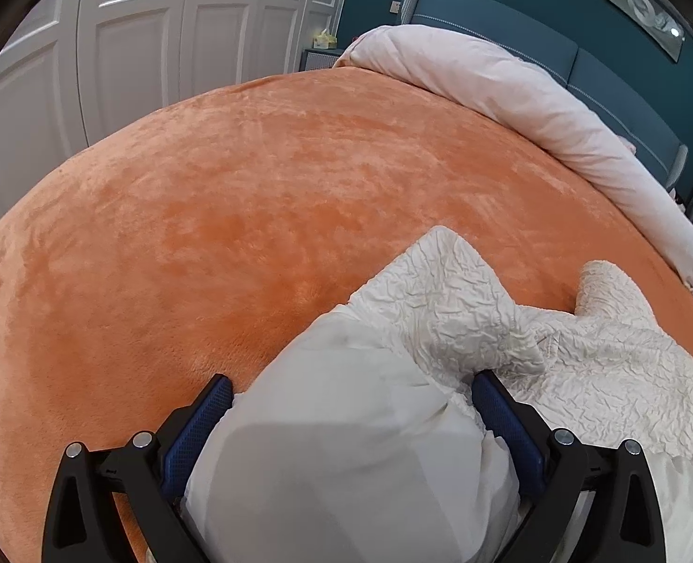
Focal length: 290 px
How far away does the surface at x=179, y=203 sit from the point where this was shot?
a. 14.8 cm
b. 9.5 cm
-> a. 14.8 cm
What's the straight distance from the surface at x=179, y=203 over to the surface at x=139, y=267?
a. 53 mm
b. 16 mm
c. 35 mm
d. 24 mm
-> a. 53 mm
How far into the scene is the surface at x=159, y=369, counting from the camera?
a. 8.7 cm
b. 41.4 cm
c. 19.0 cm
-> a. 8.7 cm
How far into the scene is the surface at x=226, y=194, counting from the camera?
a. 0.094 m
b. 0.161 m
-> b. 0.161 m
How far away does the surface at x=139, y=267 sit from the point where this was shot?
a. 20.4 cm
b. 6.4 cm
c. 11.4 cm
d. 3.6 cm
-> c. 11.4 cm
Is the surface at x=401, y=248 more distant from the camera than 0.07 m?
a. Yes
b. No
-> a. Yes
